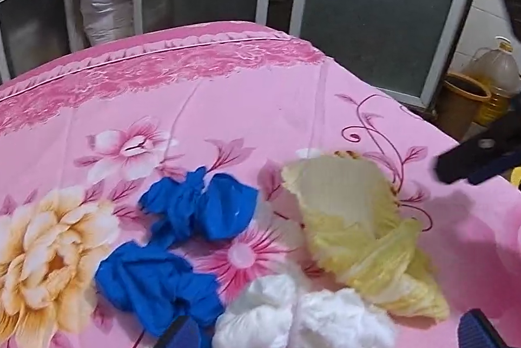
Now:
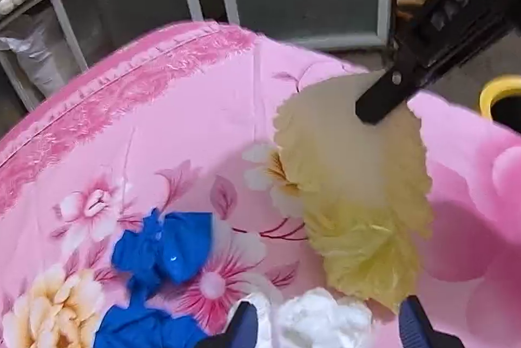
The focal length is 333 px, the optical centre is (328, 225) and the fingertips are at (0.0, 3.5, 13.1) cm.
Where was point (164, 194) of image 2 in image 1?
[212, 160]
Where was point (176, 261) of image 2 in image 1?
[216, 219]
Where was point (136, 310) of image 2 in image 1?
[156, 251]
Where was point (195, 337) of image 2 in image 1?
[210, 298]
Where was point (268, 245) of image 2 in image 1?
[306, 237]
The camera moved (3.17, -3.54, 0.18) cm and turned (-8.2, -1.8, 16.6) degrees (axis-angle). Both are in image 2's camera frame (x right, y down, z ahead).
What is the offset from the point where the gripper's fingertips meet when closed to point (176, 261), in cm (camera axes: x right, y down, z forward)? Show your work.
Same point in image 1: (216, 219)
Lens distortion: large, but it has little effect on this depth
Corrected for the turn = (216, 219) rotated by (8.2, 1.8, -16.6) degrees = (223, 203)
Disparity in y = 203 − 261 = -58 px
Pixels from centre = 203 − 225 = -22 px
Depth = (focal length × move down − pixels from centre × move ahead) / disparity = (333 × (-3.54) − (-22) × 0.18) / (-58) = (-1178.82 − (-3.96)) / (-58) = -1174.86 / (-58) = 20.3 cm
Right of the camera ≈ -10.0 cm
Down from the camera ≈ 2.4 cm
From the fingertips = (right, down, depth) − fingertips = (-10.0, 2.4, 20.3) − (0.0, 3.5, 13.1) = (-10.0, -1.1, 7.2) cm
Between the fingers? no
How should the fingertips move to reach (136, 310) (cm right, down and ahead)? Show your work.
Same point in image 1: (156, 251)
Lens distortion: too large to triangulate
Depth ≈ 17.5 cm
Right of the camera ≈ -11.8 cm
Down from the camera ≈ 5.2 cm
From the fingertips = (right, down, depth) − fingertips = (-11.8, 5.2, 17.5) − (0.0, 3.5, 13.1) = (-11.8, 1.7, 4.4) cm
Between the fingers? no
